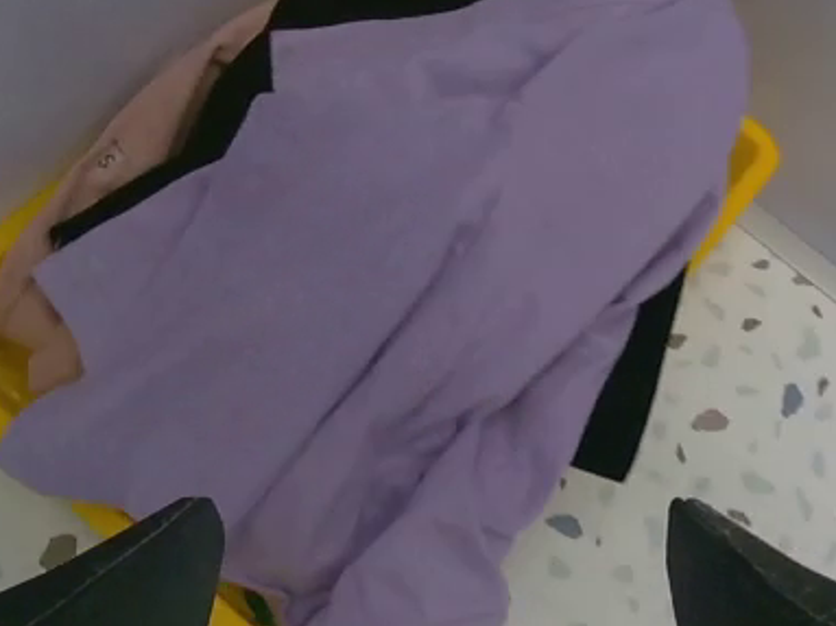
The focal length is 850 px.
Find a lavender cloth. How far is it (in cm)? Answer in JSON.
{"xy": [350, 339], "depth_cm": 31.8}
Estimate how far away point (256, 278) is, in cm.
32.4
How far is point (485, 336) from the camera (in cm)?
33.9
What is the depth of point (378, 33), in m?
0.341
